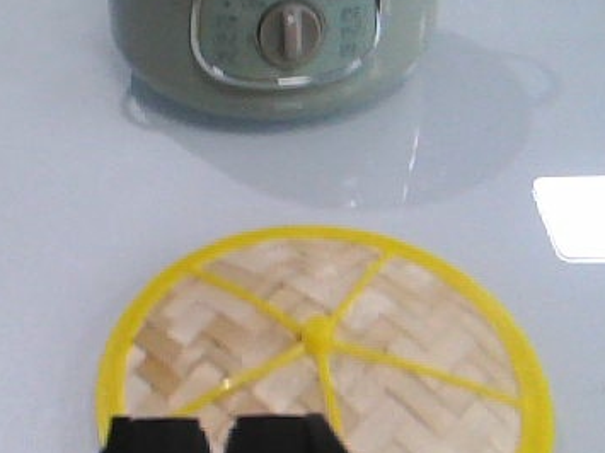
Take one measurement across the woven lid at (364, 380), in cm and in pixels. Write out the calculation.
Physical size ≈ 21.5 cm
Opposite edges: (140, 296), (549, 449)
Size in pixels = √((549 - 140)² + (449 - 296)²) = 437 px
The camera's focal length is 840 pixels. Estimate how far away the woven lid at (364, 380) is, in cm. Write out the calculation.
Distance from the camera = focal length · physical size / size in pixels = 840 · 21.5 / 437 = 41.3 cm
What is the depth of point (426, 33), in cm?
59.9
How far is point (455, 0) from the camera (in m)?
0.731
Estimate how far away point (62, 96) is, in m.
0.649
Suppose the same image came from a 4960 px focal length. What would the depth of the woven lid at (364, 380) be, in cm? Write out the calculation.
Distance from the camera = focal length · physical size / size in pixels = 4960 · 21.5 / 437 = 244.0 cm
